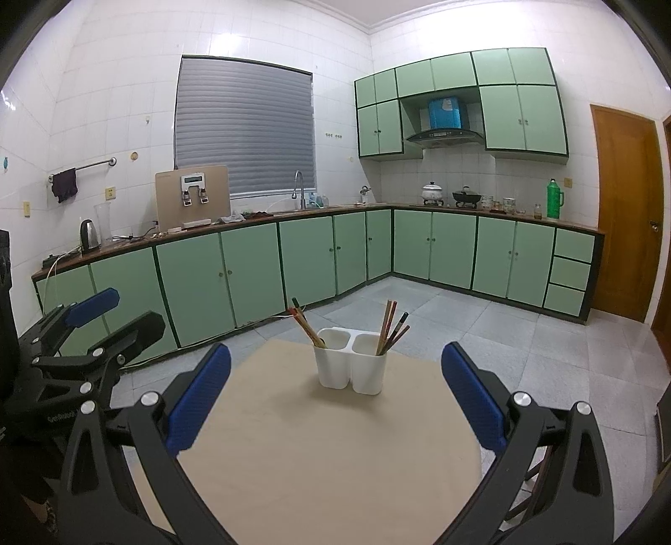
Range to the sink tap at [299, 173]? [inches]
84.9 inches.
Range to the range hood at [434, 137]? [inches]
83.0 inches.
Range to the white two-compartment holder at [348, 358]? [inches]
19.1 inches.
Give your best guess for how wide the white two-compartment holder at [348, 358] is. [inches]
5.5 inches.
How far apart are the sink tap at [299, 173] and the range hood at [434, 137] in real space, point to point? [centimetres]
135.4 centimetres.
